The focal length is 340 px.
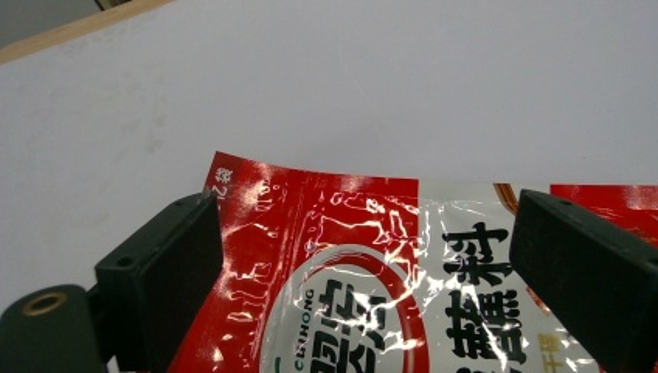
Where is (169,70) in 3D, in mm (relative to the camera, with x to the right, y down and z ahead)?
(-125, -91, 262)

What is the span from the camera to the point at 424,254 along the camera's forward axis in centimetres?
14.8

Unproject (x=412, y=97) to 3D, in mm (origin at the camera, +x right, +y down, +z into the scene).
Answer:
(53, -57, 215)

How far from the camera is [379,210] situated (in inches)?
6.33

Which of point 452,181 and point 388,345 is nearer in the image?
point 388,345

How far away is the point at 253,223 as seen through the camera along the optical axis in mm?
158

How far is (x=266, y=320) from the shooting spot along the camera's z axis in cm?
13.7

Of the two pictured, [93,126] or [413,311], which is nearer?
[413,311]

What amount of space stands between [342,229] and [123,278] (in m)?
0.106

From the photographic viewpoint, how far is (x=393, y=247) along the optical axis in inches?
5.95

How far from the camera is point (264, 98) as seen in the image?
0.231 meters

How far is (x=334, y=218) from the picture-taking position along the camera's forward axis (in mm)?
160

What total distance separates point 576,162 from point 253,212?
0.167m

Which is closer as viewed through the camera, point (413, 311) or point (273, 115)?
point (413, 311)

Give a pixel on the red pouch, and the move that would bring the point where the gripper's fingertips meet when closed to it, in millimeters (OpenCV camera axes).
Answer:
(365,264), offset (6, 27, 34)

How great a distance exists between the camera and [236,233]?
15.5cm

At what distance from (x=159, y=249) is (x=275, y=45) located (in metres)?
0.233

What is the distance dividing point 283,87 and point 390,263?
0.483 feet
